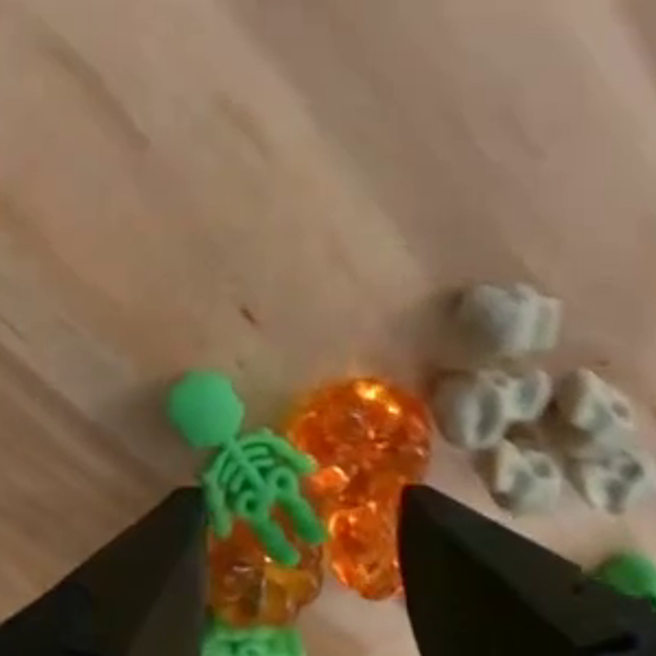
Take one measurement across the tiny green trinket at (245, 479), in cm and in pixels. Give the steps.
True size ≈ 3.3 cm
Endpoints: (168, 406), (312, 543)
Size in the image = √((312 − 168)² + (543 − 406)²) = 199 px
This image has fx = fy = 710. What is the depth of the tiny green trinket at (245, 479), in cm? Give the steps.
Depth = focal length × true size ÷ size in the image = 710 × 3.3 ÷ 199 = 11.8 cm
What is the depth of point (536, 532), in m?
0.138
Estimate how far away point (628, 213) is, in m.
0.112
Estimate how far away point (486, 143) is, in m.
0.104
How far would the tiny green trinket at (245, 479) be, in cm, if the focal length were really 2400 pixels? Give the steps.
Depth = focal length × true size ÷ size in the image = 2400 × 3.3 ÷ 199 = 39.8 cm
